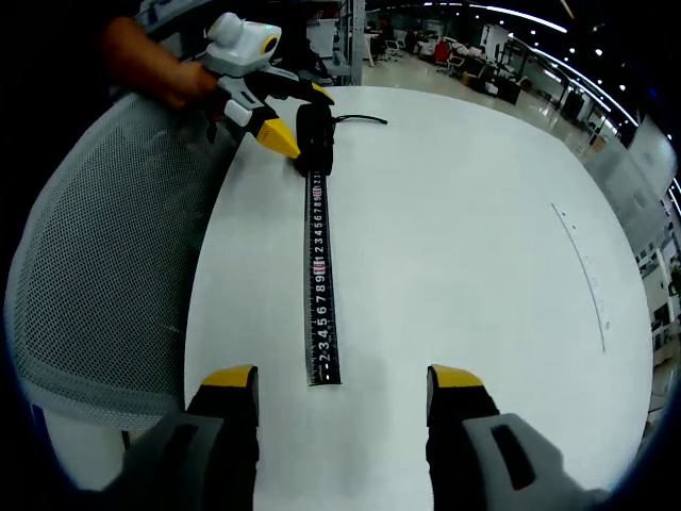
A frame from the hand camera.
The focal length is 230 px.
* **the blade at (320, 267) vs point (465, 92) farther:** Point (465, 92).
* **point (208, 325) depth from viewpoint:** 185mm.
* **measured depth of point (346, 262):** 219mm.
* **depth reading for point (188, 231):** 236mm.
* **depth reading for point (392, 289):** 205mm.
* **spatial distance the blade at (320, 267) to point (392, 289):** 69mm.
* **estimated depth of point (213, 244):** 228mm.
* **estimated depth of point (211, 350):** 173mm.
